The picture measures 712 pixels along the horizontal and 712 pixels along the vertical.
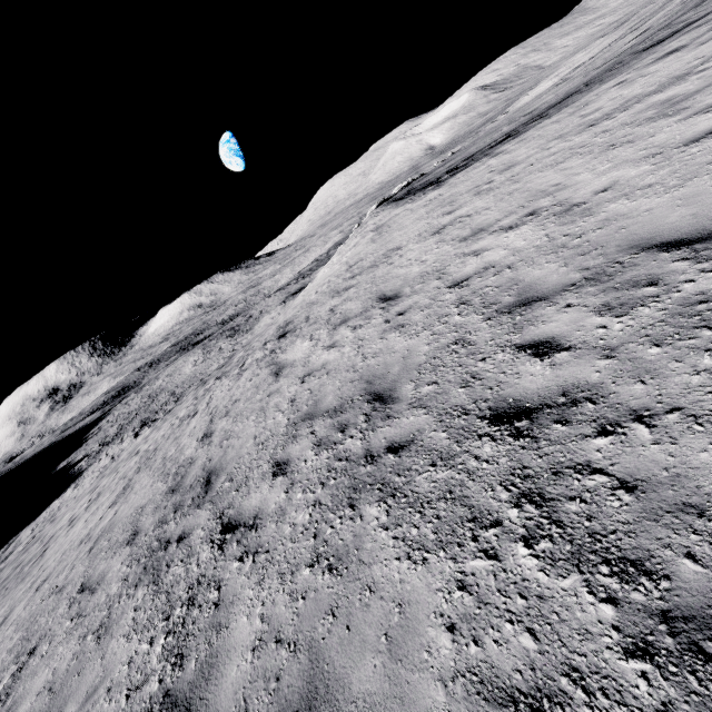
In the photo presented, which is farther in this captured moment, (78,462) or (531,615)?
(78,462)

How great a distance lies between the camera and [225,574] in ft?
14.0

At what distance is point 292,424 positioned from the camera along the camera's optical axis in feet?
22.2

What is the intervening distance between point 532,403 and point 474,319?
229 cm

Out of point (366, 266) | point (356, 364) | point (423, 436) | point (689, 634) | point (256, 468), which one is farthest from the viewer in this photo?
point (366, 266)

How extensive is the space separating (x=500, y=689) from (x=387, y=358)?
485cm

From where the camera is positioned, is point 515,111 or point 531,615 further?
point 515,111

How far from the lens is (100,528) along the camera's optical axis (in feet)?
31.0

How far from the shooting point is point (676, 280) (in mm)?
3582

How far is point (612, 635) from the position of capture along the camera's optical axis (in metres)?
1.84

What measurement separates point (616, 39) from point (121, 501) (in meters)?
34.1

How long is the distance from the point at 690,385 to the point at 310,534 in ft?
12.0

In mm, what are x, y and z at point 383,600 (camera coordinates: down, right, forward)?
(1894, 211, 2762)

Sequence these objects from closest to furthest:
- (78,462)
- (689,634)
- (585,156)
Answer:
(689,634) → (585,156) → (78,462)

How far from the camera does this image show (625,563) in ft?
6.72

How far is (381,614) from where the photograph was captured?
268cm

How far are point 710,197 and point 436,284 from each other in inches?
169

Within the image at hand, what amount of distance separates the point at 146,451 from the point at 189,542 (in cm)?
1422

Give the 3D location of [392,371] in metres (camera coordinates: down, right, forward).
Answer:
(0.25, 0.61, 5.96)

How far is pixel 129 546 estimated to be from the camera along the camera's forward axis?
22.7 ft

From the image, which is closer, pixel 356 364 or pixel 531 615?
pixel 531 615

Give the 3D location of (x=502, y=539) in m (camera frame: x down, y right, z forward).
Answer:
(1.33, 1.06, 2.59)

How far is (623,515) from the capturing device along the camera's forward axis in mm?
2244
